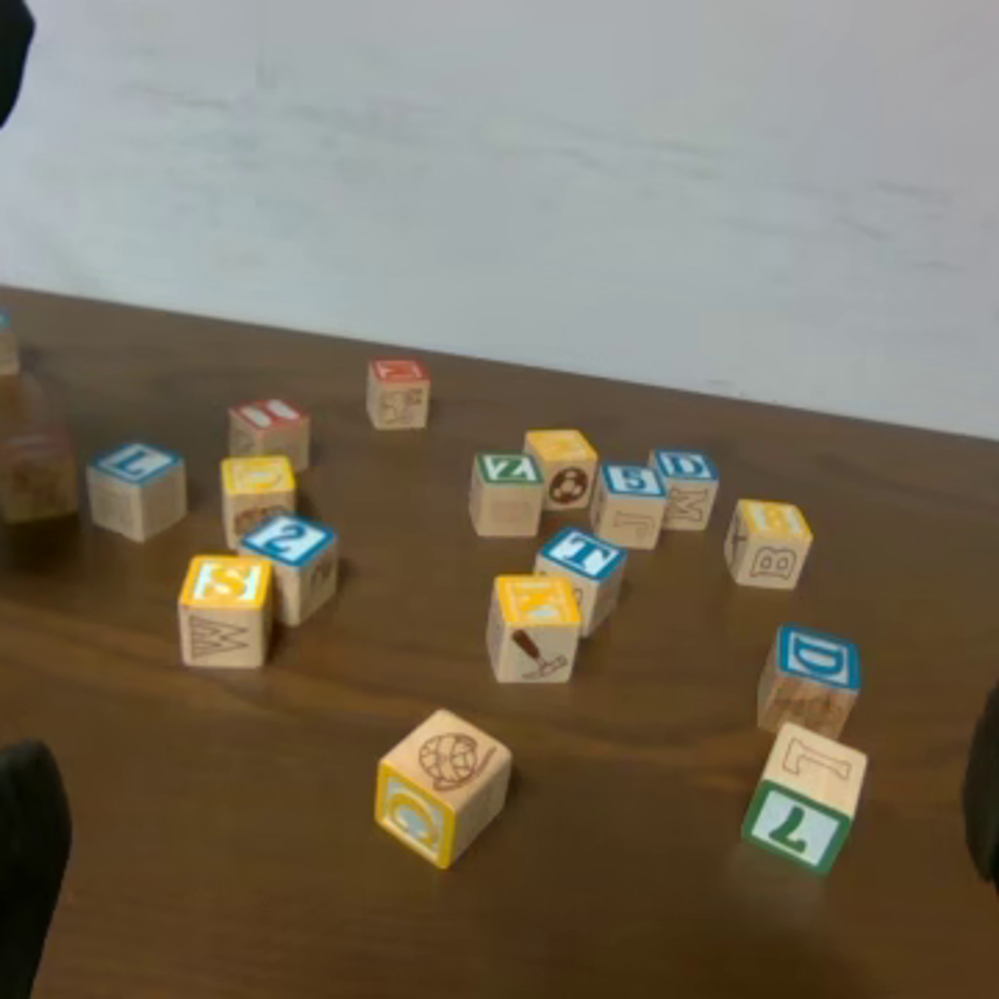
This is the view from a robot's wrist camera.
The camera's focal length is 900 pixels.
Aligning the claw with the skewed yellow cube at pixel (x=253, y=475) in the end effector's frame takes 115 mm to the left and 85 mm down.
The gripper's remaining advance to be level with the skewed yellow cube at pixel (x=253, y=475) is 290 mm.
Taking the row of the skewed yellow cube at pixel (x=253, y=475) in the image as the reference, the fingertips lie below it.
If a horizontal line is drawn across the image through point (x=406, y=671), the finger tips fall below it.
